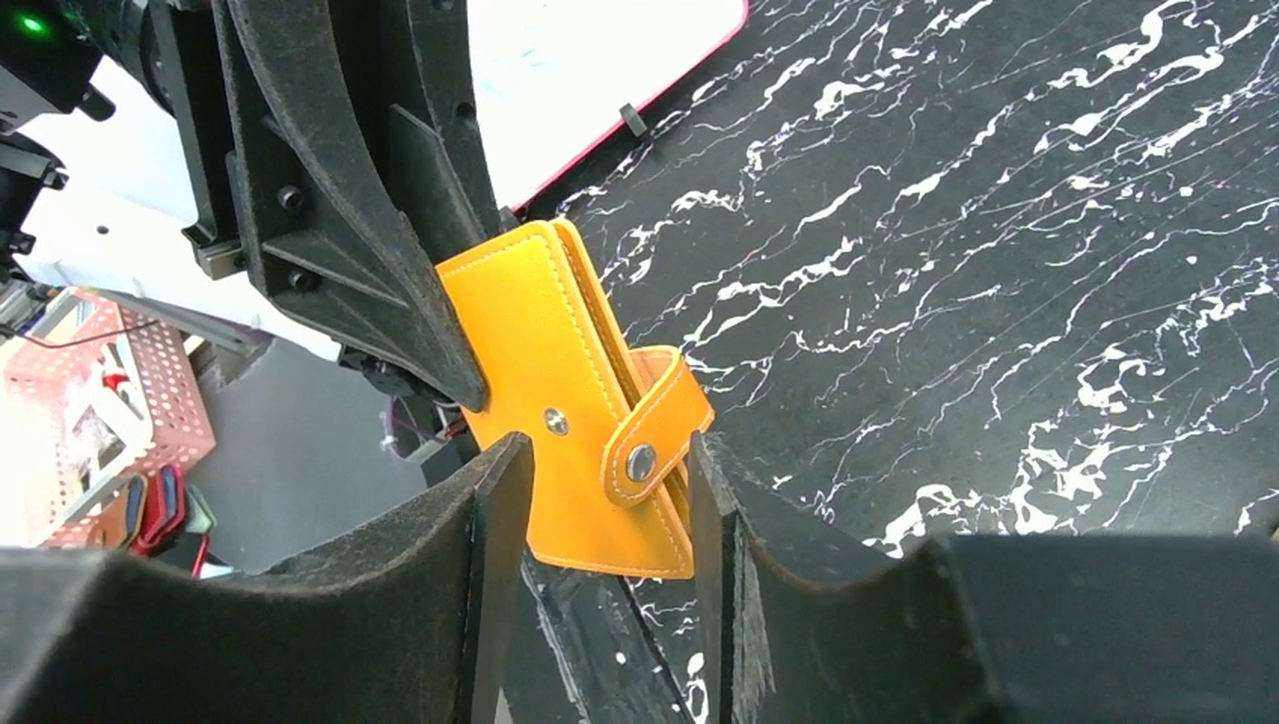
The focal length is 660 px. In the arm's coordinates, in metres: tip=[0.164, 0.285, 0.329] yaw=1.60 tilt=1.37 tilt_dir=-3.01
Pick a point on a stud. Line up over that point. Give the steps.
Stud: pixel (555, 421)
Where the gripper would land: (645, 471)
Error right in the picture ≈ -0.025 m
Error up in the picture ≈ 0.018 m
Picture right, in the arm's axes = (cos(yaw), sin(yaw)) = (cos(1.60), sin(1.60)) = (-0.029, 1.000)
Picture up, in the arm's axes = (-sin(yaw), cos(yaw)) = (-1.000, -0.029)
Move = error right × picture right + error up × picture up = -0.025 × (-0.029, 1.000) + 0.018 × (-1.000, -0.029) = (-0.017, -0.026) m
Target = tip + move = (0.164, 0.285) + (-0.017, -0.026) = (0.147, 0.259) m
Length of the move = √((-0.017)² + (-0.026)²) = 0.031 m
Lined up already (within 0.02 m)? 0.031 ≥ 0.02, so no
